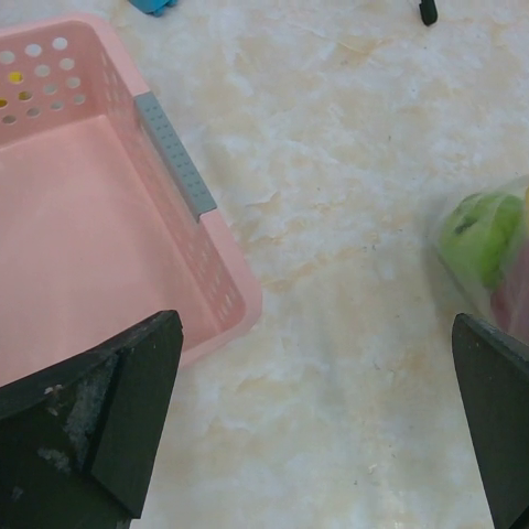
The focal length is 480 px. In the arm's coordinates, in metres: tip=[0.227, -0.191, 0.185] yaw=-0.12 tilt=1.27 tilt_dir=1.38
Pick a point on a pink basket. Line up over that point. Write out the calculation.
Pink basket: pixel (3, 220)
Spot straight below the gripper: (248, 393)
Error right in the image ≈ -0.162 m
Error up in the image ≈ 0.100 m
Image right, in the arm's axes = (cos(yaw), sin(yaw)) = (cos(-0.12), sin(-0.12)) = (0.993, -0.120)
Image up, in the arm's axes = (-sin(yaw), cos(yaw)) = (0.120, 0.993)
Move = error right × image right + error up × image up = -0.162 × (0.993, -0.120) + 0.100 × (0.120, 0.993) = (-0.149, 0.119) m
Goal = tip + move = (0.227, -0.191) + (-0.149, 0.119) = (0.078, -0.072) m
Length of the move = √((-0.149)² + 0.119²) = 0.191 m
Lined up before moving (within 0.02 m)? 0.191 ≥ 0.02, so no
